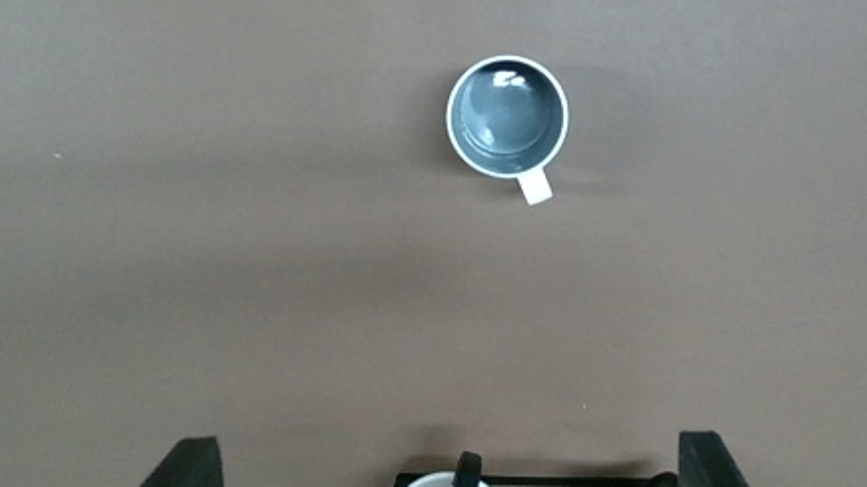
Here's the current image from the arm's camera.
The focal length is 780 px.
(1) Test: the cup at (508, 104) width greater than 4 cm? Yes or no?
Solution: Yes.
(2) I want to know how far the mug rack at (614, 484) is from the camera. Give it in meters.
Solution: 0.654 m.
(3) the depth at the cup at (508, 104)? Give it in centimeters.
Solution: 61.2 cm.
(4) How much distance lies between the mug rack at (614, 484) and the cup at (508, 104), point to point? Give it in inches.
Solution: 13.1 in.
